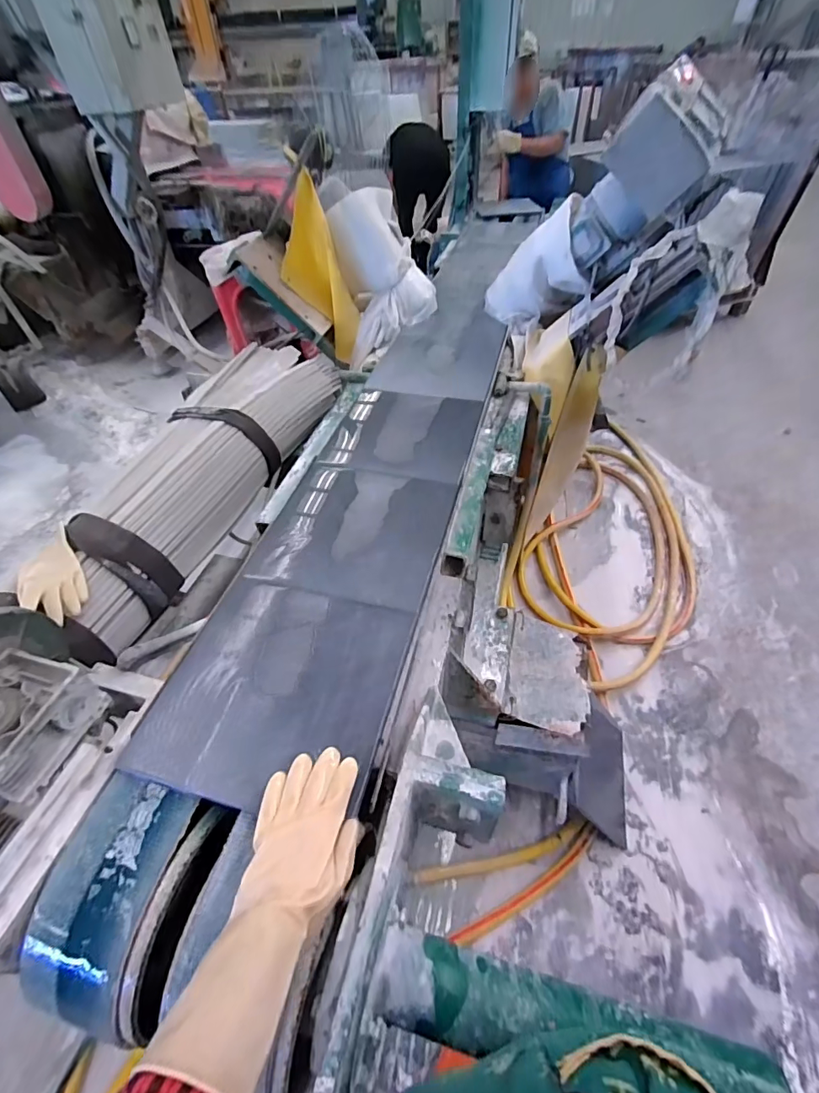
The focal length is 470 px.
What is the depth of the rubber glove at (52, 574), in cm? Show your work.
Endpoints: (72, 548), (20, 607)
Physical size ≈ 14.6 cm
Size in pixels = √((72 − 20)² + (607 − 548)²) = 79 px
Depth = focal length × physical size ÷ size in pixels = 470 × 14.6 ÷ 79 = 86.9 cm
